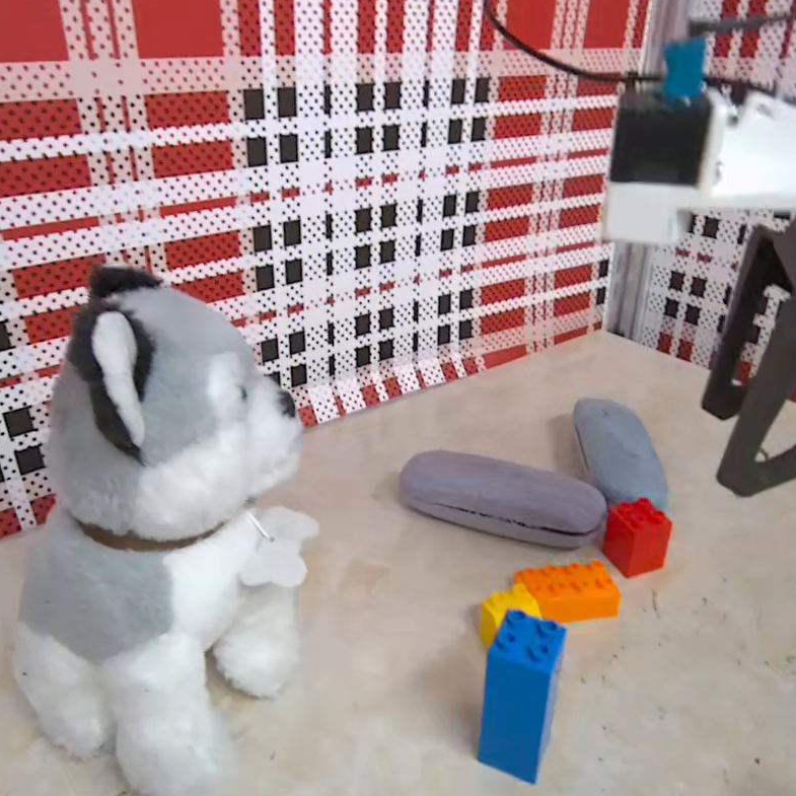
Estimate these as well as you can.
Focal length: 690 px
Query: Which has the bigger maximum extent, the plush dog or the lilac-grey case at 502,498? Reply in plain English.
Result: The larger object between the plush dog and the lilac-grey case at 502,498 turns out to be the plush dog.
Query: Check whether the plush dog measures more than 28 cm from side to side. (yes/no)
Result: no
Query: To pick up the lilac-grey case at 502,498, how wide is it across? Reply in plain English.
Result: The lilac-grey case at 502,498 measures 5.3 cm across.
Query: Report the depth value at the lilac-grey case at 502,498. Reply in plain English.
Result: The range from the camera to the lilac-grey case at 502,498 is 51.2 cm.
